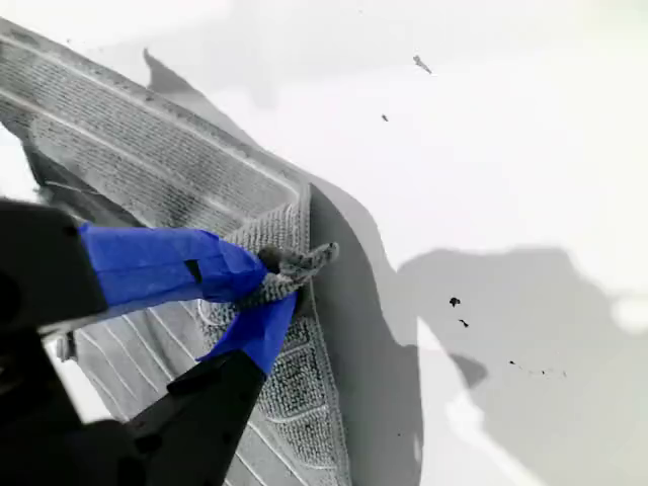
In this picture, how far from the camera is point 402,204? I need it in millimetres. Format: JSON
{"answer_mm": 154}

